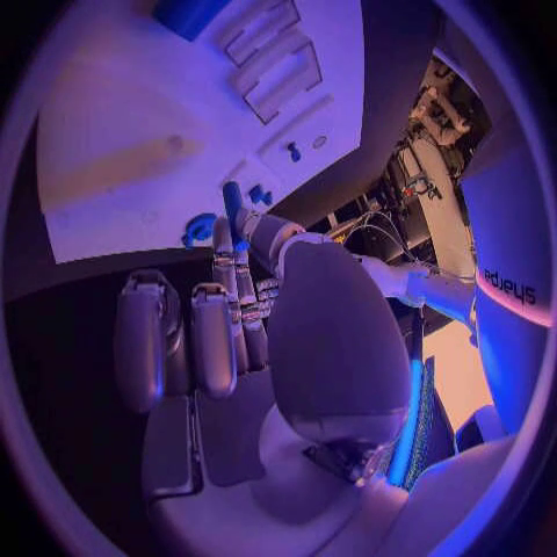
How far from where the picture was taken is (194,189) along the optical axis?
18.3 cm

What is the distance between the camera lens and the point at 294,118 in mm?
148

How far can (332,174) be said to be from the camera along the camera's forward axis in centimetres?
32.8

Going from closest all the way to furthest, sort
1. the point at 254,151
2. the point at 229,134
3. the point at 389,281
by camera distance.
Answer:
the point at 229,134, the point at 254,151, the point at 389,281

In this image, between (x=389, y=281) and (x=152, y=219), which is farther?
(x=389, y=281)

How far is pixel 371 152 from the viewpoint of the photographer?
0.937 ft

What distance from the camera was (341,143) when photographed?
0.728ft

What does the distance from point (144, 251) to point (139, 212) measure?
0.371 ft

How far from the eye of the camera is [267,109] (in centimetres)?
11.1

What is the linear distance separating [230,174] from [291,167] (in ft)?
0.34

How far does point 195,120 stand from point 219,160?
0.06 meters

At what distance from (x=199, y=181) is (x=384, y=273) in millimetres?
462

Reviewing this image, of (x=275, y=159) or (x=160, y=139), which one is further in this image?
(x=275, y=159)

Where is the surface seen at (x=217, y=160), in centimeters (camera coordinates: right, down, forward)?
(-6.8, -11.4, 16.1)

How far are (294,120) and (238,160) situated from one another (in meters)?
0.08

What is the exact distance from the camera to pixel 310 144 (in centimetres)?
19.5

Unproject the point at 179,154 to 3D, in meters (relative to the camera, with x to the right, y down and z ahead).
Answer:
(-0.098, -0.103, 0.125)

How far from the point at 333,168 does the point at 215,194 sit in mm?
258

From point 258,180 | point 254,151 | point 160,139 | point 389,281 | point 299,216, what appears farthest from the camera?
point 299,216

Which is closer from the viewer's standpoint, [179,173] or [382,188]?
[179,173]

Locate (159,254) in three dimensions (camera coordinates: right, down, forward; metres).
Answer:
(-0.253, -0.041, 0.288)

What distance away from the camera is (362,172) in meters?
0.38

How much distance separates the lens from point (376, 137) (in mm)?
233
